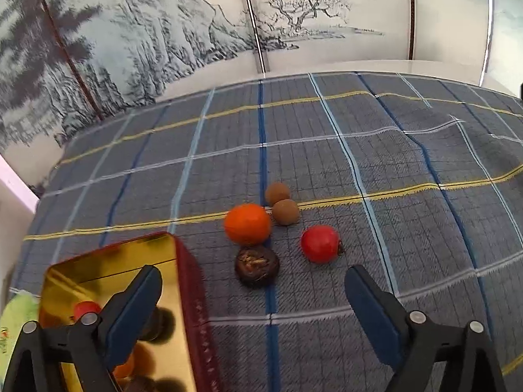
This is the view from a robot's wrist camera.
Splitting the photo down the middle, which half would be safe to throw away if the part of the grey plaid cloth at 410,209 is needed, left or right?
left
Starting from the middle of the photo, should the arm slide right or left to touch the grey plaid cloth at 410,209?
right
